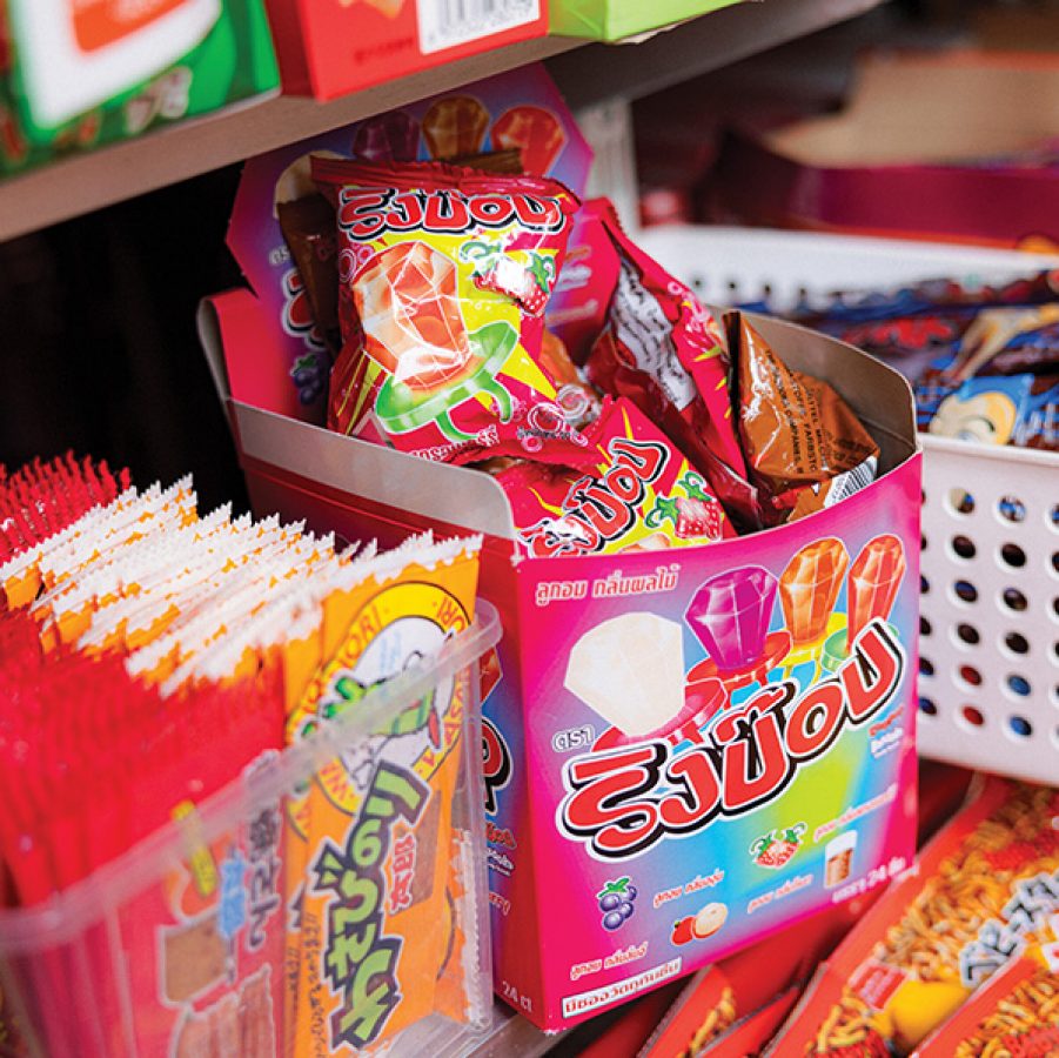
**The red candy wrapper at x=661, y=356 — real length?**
10.3 centimetres or so.

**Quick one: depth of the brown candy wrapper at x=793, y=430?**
It's about 58.4 centimetres away.

